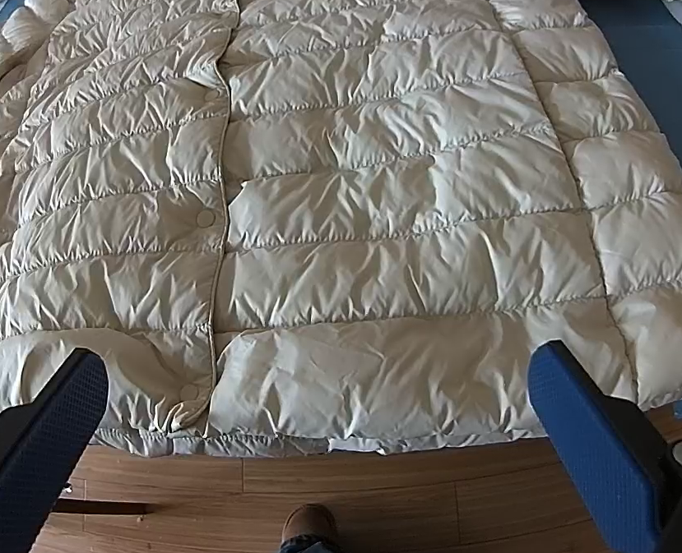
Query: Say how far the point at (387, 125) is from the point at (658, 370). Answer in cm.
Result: 19
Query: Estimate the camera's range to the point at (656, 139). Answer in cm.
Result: 23
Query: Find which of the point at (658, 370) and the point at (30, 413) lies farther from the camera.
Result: point at (658, 370)
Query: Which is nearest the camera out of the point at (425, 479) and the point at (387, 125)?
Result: point at (387, 125)
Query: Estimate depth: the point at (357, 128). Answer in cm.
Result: 28
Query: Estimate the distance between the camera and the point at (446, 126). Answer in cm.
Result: 26
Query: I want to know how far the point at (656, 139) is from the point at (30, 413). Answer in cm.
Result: 29
